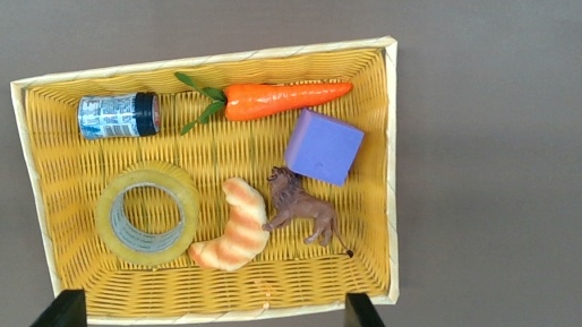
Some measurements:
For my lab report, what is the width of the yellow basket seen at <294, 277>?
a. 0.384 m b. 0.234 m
a
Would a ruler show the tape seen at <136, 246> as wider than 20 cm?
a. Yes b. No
b
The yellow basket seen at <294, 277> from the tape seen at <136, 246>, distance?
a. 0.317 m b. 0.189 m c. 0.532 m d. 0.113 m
b
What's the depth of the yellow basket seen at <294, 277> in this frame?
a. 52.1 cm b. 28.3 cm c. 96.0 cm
a
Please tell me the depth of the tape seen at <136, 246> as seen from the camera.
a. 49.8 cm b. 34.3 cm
a
